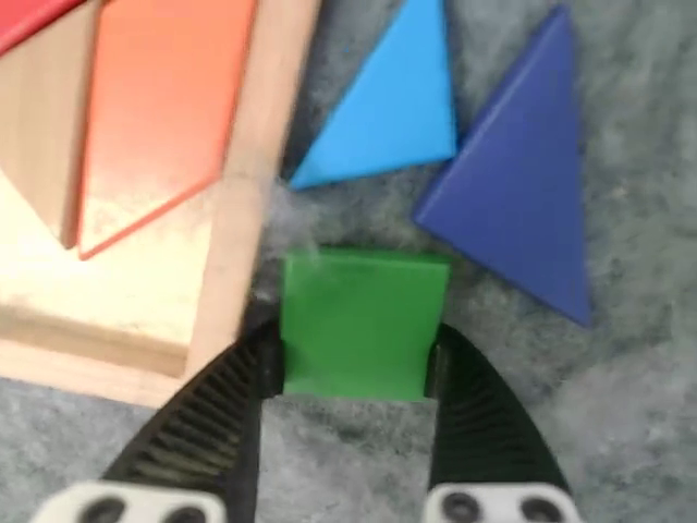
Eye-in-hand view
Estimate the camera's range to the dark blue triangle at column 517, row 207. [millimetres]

100 mm.

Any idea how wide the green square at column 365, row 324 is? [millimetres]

35 mm.

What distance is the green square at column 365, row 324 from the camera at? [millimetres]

110 mm.

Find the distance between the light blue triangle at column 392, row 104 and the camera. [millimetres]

93 mm.

